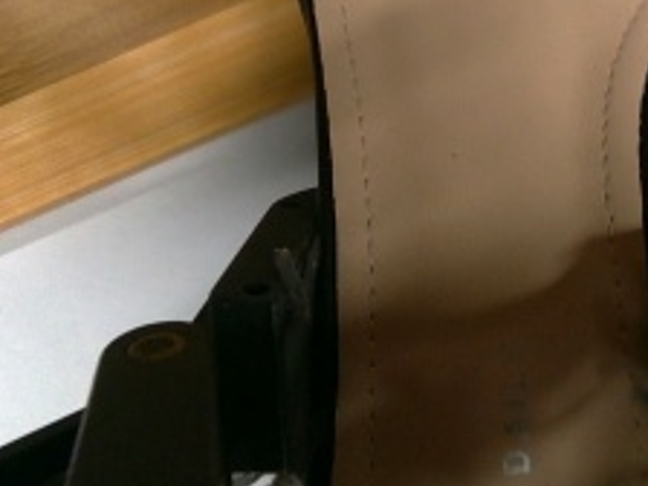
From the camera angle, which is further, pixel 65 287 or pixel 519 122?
pixel 65 287

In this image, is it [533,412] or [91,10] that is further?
[91,10]

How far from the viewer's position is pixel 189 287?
0.136m

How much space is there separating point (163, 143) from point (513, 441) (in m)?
0.082

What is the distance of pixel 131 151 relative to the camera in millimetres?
124

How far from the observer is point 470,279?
82 mm

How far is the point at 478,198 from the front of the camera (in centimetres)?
8.2

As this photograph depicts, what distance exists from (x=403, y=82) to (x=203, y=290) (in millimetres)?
70

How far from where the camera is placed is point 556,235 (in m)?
0.081

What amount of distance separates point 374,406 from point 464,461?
0.044ft

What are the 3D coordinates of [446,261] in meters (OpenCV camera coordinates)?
(0.016, 0.003, 0.083)

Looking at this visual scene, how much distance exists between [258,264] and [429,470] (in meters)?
0.034

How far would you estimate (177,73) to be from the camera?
0.396 feet

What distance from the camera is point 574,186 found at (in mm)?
80

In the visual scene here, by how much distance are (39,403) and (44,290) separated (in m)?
0.023

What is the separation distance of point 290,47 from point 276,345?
0.064 m

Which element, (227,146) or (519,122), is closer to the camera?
(519,122)

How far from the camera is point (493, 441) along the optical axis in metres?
0.079

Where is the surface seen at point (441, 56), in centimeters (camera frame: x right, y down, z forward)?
(1.6, -2.5, 8.2)

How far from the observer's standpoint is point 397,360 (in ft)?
0.273

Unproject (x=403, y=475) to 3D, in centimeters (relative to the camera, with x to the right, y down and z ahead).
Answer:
(1.0, 3.0, 8.1)
